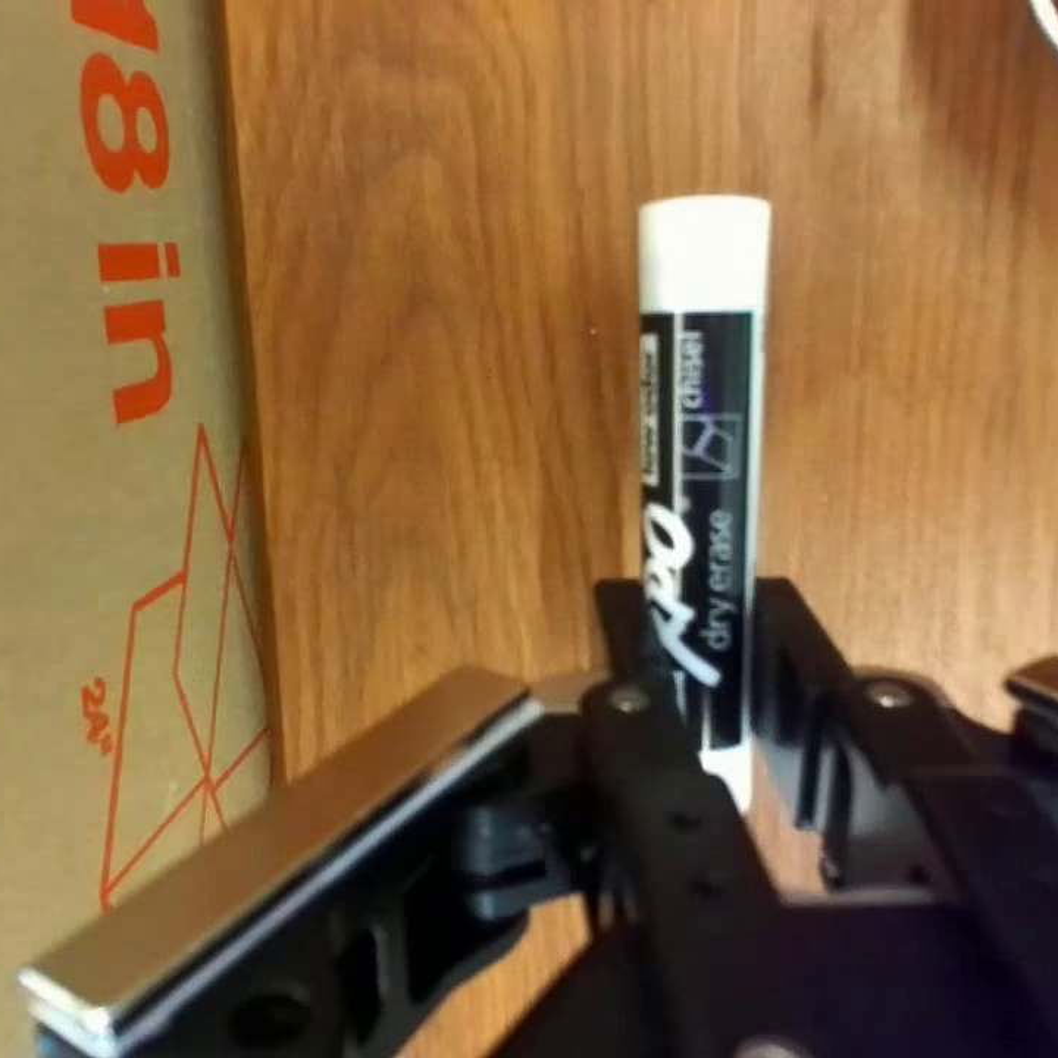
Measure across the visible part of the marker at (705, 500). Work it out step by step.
Physical size: about 1.6 cm
Edges: (643, 498), (756, 502)
Apparent size = sqrt((756 - 643)^2 + (502 - 498)^2) = 113 px
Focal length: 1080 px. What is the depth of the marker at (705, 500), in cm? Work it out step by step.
Depth = focal length * physical size / apparent size = 1080 * 1.6 / 113 = 15.3 cm
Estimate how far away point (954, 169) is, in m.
0.21
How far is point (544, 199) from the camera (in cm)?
22.1
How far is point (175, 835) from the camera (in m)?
0.23
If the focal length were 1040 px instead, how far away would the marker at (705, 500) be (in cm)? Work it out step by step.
Depth = focal length * physical size / apparent size = 1040 * 1.6 / 113 = 14.7 cm
